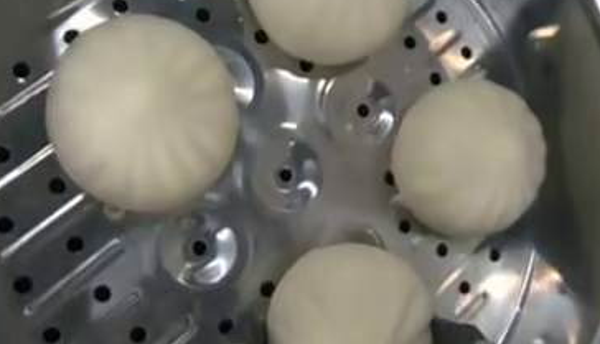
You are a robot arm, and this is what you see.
The spot at x=282, y=198 sits 25.1 cm from the camera.
The spot at x=520, y=262 has a depth from the camera of 27.3 cm.
The spot at x=332, y=208 appears at a camera distance of 25.6 cm.
The real-world distance between the spot at x=396, y=163 and the spot at x=149, y=218 is approximately 11.5 cm.
Measured from the camera, the spot at x=531, y=183 is 24.4 cm away.
In camera coordinates, the spot at x=396, y=163 has a depth of 25.7 cm.
The estimated depth of the spot at x=149, y=218 from the camera is 23.4 cm.
